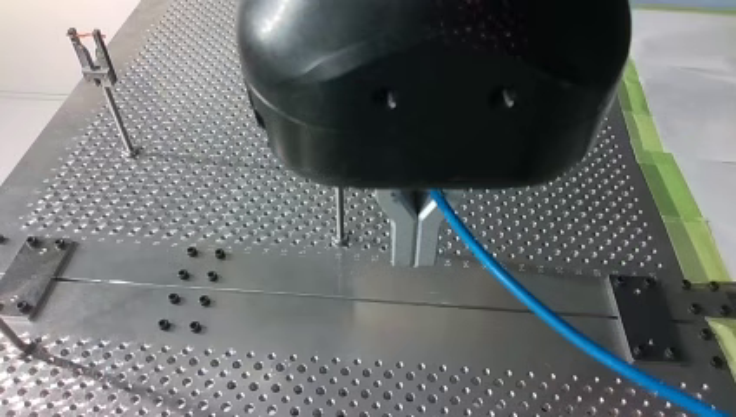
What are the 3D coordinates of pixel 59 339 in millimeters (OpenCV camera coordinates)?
(-297, 109, 501)

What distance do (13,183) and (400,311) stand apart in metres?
0.492

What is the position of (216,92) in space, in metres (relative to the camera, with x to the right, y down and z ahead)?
(-0.230, -0.192, 0.771)

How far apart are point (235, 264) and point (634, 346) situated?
16.07 inches

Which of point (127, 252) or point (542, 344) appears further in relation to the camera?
point (127, 252)

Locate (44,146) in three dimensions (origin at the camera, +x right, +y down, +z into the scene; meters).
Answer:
(-0.425, -0.101, 0.682)

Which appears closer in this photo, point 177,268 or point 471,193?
point 177,268

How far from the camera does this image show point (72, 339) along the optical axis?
0.501 metres

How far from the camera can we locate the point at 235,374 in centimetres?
48.2

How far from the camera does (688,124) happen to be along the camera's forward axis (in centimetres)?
75.4

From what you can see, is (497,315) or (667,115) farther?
(667,115)

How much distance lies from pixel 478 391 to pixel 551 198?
27.6 centimetres

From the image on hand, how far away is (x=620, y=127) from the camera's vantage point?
74.0 centimetres

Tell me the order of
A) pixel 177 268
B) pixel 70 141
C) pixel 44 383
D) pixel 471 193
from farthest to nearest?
pixel 70 141, pixel 471 193, pixel 177 268, pixel 44 383

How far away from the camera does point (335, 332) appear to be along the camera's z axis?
1.688 ft

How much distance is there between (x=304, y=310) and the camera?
0.530 meters

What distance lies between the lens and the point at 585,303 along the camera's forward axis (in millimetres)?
544

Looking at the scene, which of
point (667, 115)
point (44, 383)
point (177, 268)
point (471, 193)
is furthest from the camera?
point (667, 115)

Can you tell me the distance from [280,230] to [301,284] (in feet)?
0.265

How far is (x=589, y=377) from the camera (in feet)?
1.600

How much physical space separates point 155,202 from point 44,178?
0.149 meters

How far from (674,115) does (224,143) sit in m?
0.637

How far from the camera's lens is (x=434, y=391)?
475mm
